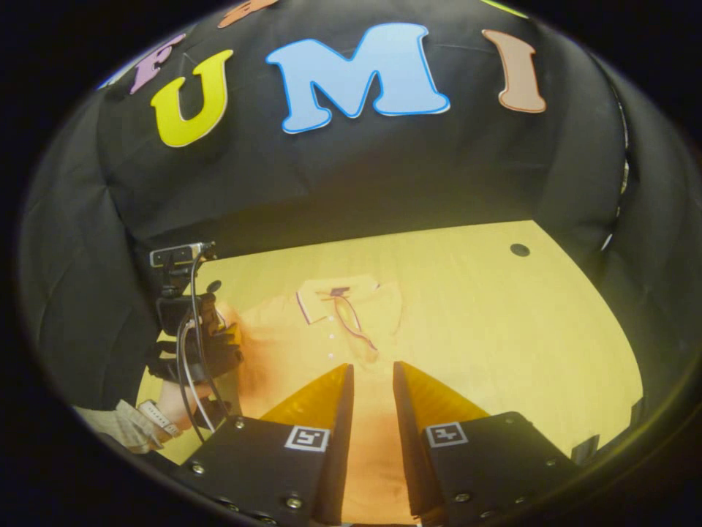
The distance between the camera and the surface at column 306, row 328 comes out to 43.0 cm.
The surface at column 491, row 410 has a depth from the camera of 22.4 cm.
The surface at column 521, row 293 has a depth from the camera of 38.9 cm.
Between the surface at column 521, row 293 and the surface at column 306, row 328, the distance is 44.4 cm.
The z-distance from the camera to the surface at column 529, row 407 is 20.1 cm.
